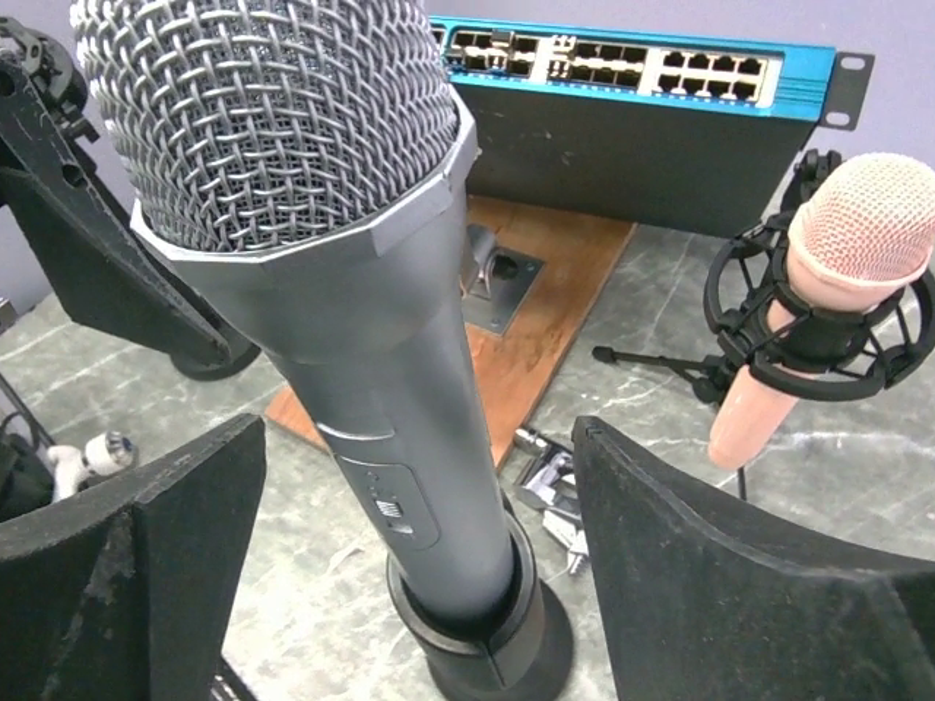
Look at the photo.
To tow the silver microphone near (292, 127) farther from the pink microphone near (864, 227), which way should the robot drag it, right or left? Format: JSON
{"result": "left"}
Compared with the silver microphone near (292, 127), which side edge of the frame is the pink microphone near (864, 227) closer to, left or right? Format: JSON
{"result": "right"}
